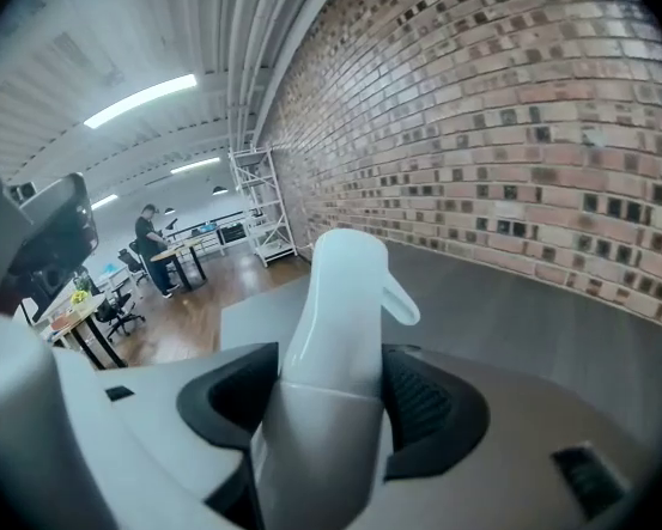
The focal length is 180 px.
| the spray bottle distance from lens (m) | 0.1 |
| the spot at pixel (461, 207) z-depth (m) | 0.6 |
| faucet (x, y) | Not in this picture. |
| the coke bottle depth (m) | Not in this picture. |
| the spot at pixel (172, 329) camera distance (m) | 1.8 |
